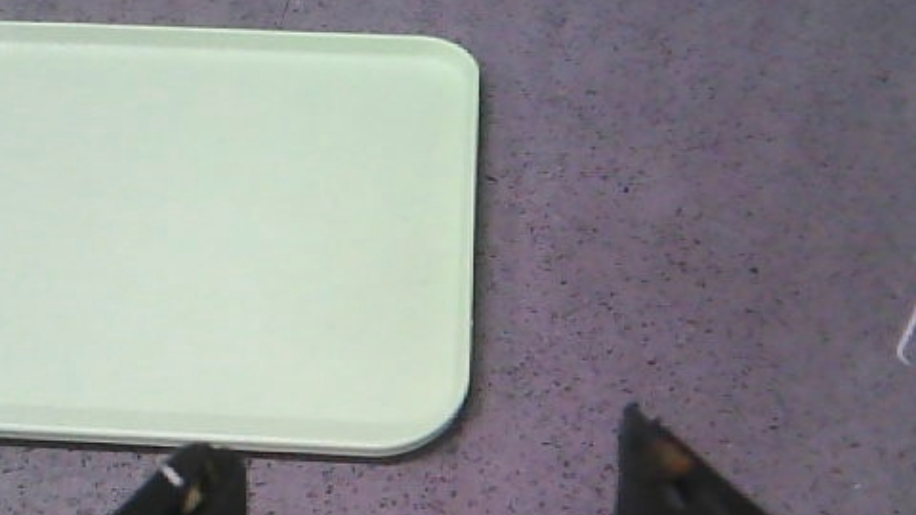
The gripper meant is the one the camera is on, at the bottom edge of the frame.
Operator: Left or right of the gripper: the tray at <83, 231>?
Robot: left
Operator: how far ahead along the gripper direction is the tray at <83, 231>
Use cm. Roughly is fine.
Robot: 29
